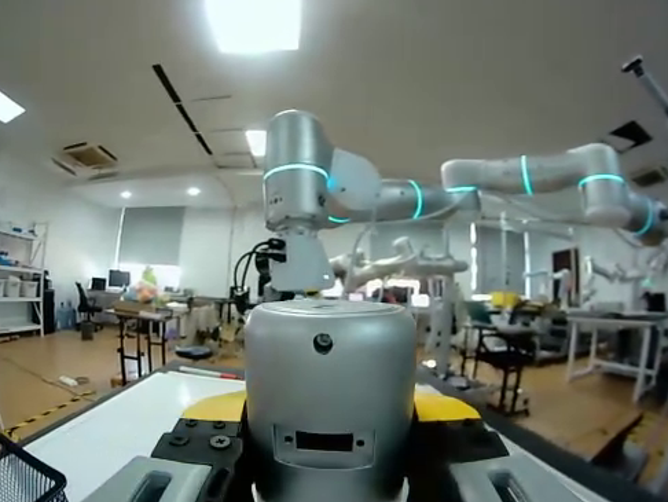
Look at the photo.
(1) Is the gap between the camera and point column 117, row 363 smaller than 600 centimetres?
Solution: yes
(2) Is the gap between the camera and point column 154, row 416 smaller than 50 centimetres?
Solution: yes
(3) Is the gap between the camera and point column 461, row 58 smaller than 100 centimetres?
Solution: no
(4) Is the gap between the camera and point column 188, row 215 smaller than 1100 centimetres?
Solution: yes
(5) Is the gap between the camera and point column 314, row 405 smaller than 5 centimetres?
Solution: no
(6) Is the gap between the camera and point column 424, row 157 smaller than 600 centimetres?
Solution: yes
